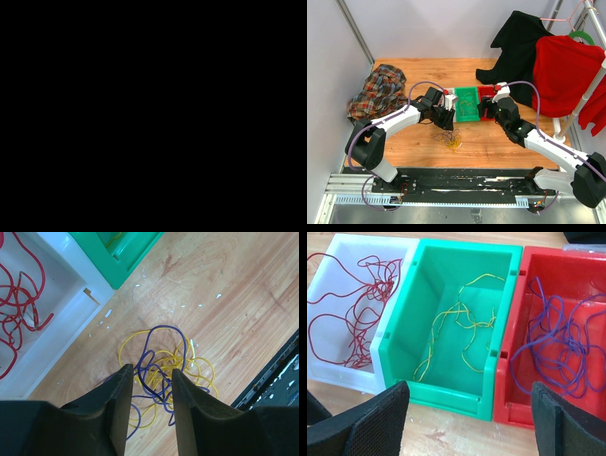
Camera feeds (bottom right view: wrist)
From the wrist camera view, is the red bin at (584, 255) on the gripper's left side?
No
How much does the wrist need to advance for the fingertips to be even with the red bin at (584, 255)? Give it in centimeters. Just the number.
16.9
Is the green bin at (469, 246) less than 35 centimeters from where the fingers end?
Yes
